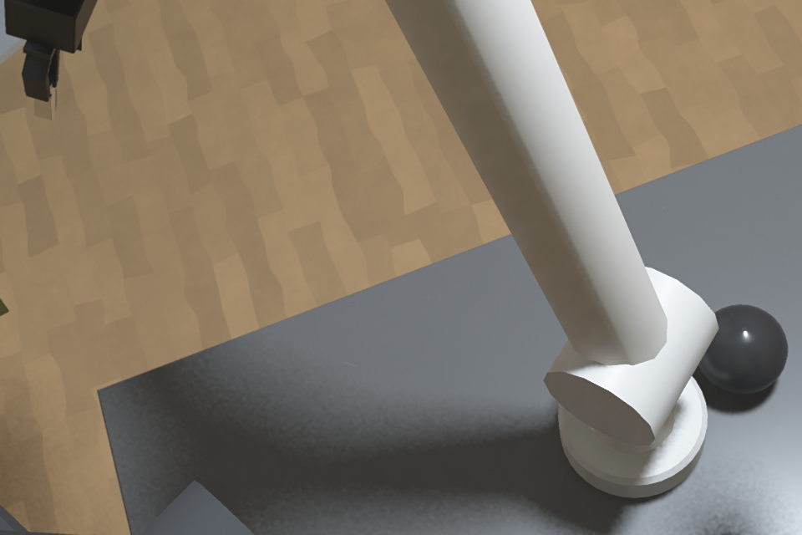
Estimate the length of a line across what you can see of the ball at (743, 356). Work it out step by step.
True size ≈ 6.5 cm
Edges: (732, 393), (759, 308)
Size in pixels = √((759 - 732)² + (393 - 308)²) = 89 px
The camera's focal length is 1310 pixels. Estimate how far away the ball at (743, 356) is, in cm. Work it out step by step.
Depth = focal length × true size / size in pixels = 1310 × 6.5 / 89 = 95.7 cm
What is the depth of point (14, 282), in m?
2.227
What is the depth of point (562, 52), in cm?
227.6
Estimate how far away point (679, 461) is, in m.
0.938
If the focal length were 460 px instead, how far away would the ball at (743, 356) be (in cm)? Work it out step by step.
Depth = focal length × true size / size in pixels = 460 × 6.5 / 89 = 33.6 cm
